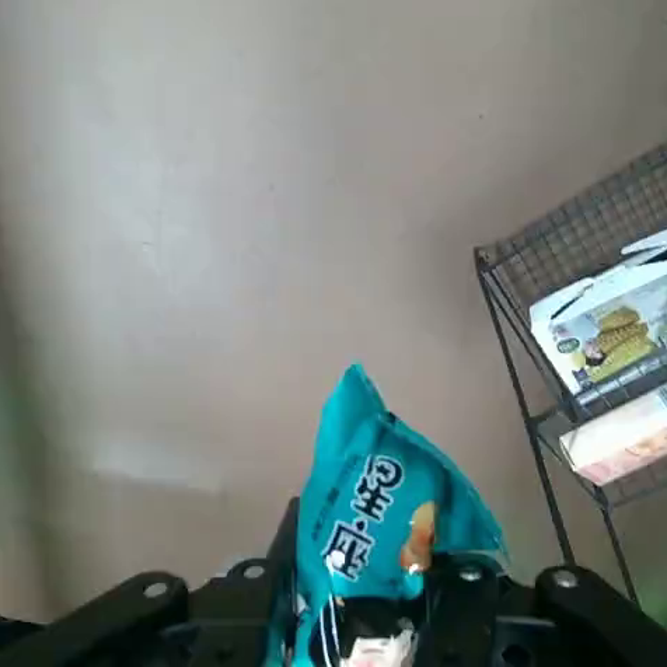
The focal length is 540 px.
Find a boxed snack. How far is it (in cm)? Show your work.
Pixel: (624, 313)
Opposite edges: (610, 269), (659, 348)
Apparent span = sqrt((659 - 610)^2 + (348 - 269)^2) = 93 px
Physical span ≈ 8.2 cm
Depth = focal length * physical span / apparent span = 540 * 8.2 / 93 = 47.6 cm
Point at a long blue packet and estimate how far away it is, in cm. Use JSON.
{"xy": [379, 478], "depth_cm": 11.6}
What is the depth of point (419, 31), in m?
0.44
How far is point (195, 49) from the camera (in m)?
0.46
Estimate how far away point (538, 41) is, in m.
0.43
